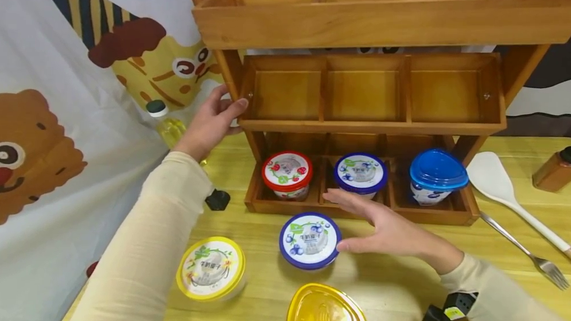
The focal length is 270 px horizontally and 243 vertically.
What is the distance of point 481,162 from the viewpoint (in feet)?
1.737

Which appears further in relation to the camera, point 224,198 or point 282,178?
point 282,178

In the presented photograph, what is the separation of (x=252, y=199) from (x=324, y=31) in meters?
0.352

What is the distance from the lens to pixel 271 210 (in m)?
0.532

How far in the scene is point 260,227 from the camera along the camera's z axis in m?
0.540

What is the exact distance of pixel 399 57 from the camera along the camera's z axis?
40.4cm

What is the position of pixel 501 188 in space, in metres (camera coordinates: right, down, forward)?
(0.433, 0.063, 0.506)

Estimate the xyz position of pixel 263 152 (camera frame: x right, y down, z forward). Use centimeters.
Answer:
(-4.7, -2.0, 58.7)

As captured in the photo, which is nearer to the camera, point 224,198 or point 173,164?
point 173,164

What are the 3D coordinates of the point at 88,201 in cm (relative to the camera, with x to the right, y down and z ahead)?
(-34.5, 7.9, 50.7)

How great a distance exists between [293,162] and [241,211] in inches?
6.36

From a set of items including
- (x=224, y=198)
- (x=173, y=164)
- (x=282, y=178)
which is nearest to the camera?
(x=173, y=164)

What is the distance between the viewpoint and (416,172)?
45.0 centimetres

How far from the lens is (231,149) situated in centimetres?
70.4

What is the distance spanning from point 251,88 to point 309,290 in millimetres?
354

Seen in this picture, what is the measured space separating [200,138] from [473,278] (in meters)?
0.394

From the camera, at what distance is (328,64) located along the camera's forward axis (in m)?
0.427

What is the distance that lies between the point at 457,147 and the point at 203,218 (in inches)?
21.09

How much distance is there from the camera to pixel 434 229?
486mm

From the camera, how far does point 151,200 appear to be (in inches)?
12.51

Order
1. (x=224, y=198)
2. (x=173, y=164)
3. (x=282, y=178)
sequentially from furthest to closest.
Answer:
(x=282, y=178) → (x=224, y=198) → (x=173, y=164)

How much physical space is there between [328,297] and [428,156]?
0.307 m
